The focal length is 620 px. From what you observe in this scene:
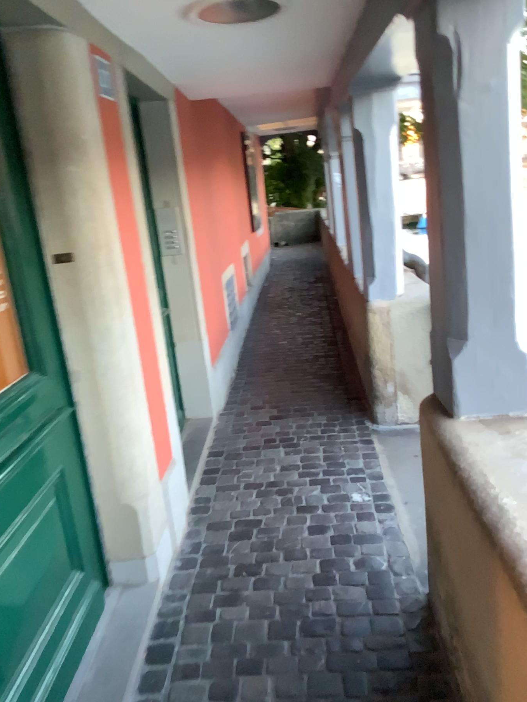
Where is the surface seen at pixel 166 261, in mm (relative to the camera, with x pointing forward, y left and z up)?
(3508, 550, 511)

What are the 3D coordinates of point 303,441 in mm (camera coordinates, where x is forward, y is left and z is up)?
(3565, -232, -524)

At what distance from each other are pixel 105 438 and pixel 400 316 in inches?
78.5

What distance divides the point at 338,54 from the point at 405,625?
2512 mm

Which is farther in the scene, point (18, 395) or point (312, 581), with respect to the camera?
point (312, 581)

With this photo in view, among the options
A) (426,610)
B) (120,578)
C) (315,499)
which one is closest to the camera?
(426,610)

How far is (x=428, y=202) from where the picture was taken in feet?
5.49

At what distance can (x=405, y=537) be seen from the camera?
2.52 meters

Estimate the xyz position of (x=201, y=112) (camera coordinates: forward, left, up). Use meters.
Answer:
(4.07, 0.41, 1.58)

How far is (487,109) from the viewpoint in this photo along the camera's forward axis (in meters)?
1.54

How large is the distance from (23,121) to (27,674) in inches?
63.2

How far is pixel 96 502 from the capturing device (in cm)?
225

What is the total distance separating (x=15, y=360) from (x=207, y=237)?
216 cm

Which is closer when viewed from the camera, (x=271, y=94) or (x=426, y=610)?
(x=426, y=610)

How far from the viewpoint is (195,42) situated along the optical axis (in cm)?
258

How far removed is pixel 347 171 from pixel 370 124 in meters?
0.27

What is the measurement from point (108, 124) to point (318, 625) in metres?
1.90

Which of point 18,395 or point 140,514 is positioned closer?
point 18,395

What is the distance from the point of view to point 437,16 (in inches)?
60.3

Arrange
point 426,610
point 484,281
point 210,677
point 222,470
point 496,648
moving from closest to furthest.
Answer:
point 496,648
point 484,281
point 210,677
point 426,610
point 222,470

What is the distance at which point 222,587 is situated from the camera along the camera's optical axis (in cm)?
230

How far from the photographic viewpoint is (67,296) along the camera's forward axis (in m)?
2.06

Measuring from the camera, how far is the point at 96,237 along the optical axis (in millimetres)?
2050
